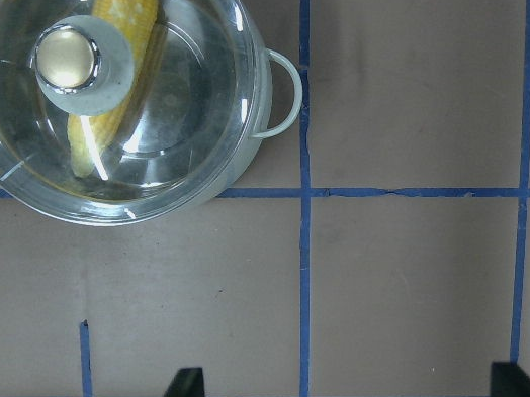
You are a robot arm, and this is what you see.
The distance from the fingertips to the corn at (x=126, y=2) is 0.362 meters.
